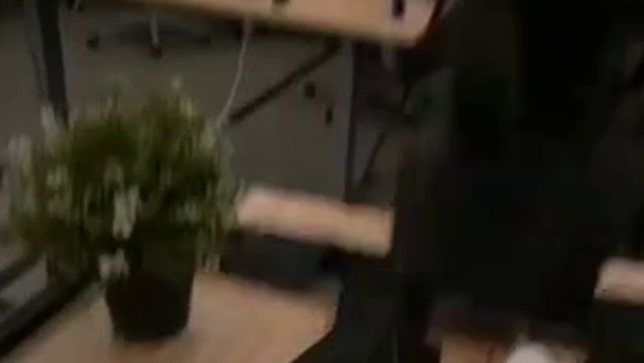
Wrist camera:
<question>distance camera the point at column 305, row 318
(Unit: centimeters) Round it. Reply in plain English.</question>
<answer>In camera coordinates, the point at column 305, row 318 has a depth of 69cm.</answer>
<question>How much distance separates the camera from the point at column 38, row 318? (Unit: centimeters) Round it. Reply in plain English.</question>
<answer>The point at column 38, row 318 sits 67cm from the camera.</answer>
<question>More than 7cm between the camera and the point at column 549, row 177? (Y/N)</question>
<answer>Y</answer>
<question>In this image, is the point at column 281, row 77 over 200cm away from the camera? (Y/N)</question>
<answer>Y</answer>
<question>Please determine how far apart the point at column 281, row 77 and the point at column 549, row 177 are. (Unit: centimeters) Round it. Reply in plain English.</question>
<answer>A string stretched from the point at column 281, row 77 to the point at column 549, row 177 would measure 388cm.</answer>
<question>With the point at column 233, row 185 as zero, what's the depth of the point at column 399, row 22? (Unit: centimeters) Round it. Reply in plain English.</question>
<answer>The point at column 399, row 22 is more remote from the camera than the point at column 233, row 185 by 161cm.</answer>
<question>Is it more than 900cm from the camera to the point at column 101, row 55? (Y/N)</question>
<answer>N</answer>
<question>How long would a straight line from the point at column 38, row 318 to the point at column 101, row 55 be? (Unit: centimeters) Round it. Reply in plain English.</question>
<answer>The actual distance between the point at column 38, row 318 and the point at column 101, row 55 is close to 374cm.</answer>
